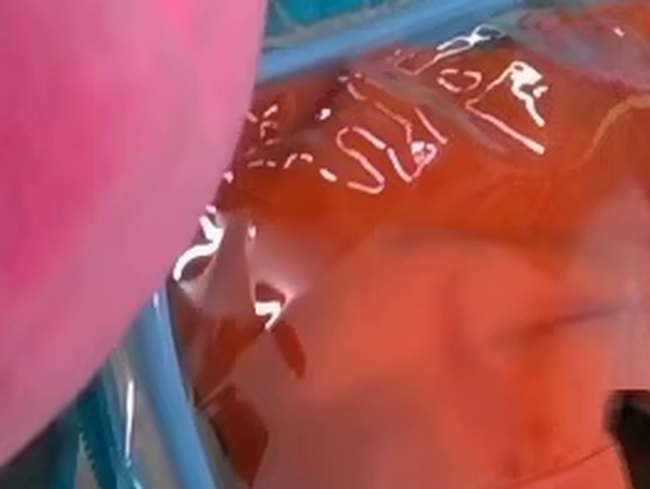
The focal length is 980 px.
the point at (539, 100) camera range (cm) = 17.6
the point at (420, 177) camera range (cm) = 16.2
the point at (8, 448) camera range (cm) = 6.4
the point at (529, 182) camera range (cm) = 16.6
the point at (11, 326) camera range (cm) = 5.8
the point at (430, 174) camera range (cm) = 16.3
